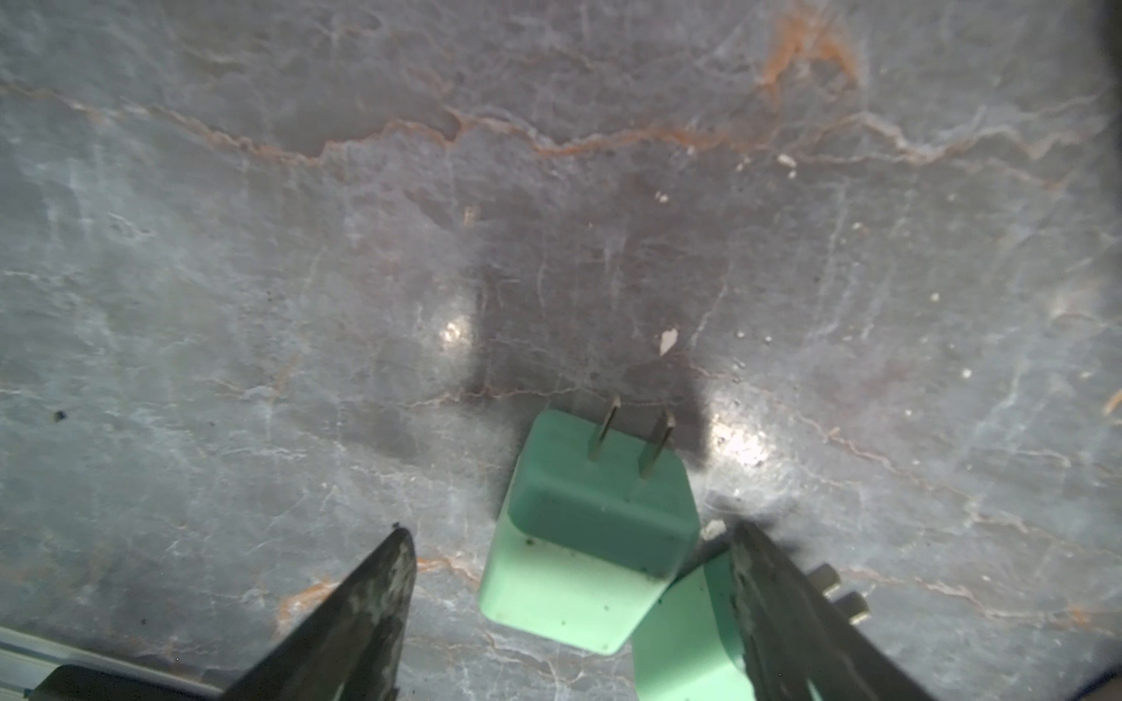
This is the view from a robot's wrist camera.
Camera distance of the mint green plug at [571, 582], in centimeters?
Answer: 8.8 cm.
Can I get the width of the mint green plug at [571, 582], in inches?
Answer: 1.6 in.
